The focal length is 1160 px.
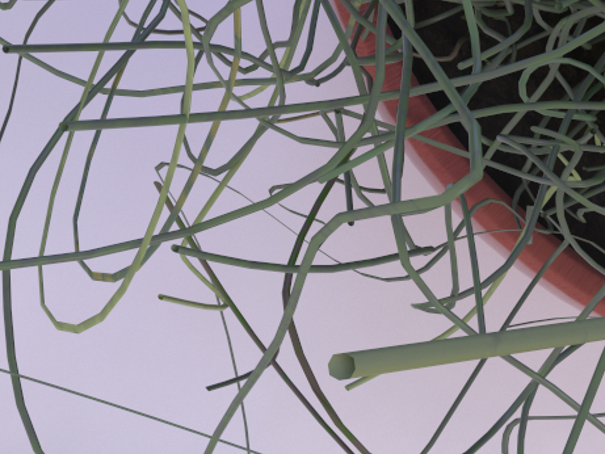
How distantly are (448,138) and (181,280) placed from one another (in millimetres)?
132

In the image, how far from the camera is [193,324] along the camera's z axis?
13.2 inches

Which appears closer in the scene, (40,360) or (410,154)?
(410,154)

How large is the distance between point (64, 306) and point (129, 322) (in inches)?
0.7

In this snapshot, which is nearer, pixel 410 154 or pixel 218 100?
pixel 410 154

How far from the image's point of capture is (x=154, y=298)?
33cm

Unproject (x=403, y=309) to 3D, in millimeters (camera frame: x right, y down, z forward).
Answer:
(29, 23, 331)

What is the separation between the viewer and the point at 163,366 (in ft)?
1.10

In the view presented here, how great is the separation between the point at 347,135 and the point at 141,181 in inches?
2.4

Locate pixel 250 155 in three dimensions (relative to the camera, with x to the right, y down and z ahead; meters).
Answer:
(-0.01, -0.02, 0.33)

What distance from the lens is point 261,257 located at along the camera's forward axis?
33cm

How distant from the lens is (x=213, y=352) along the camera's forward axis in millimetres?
334

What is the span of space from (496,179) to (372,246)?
0.10 metres

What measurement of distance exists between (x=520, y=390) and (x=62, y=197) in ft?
0.46

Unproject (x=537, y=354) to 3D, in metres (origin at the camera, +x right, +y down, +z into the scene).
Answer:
(0.07, 0.04, 0.33)

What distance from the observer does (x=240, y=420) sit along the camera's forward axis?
0.33 metres

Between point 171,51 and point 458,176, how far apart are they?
0.14 metres

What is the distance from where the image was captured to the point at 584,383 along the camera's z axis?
0.33 m

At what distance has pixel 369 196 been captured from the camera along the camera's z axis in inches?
13.0

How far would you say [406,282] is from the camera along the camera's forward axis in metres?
0.33

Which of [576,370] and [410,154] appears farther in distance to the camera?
[576,370]
